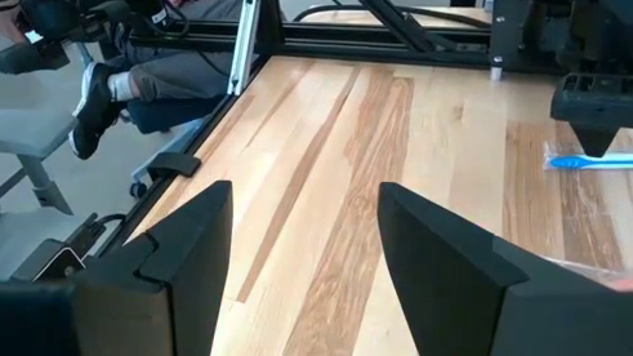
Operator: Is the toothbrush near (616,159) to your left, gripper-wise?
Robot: no
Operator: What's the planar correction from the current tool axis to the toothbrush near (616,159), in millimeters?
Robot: right: 300 millimeters; down: 101 millimeters
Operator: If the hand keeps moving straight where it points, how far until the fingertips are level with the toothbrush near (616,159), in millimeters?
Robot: 239 millimeters
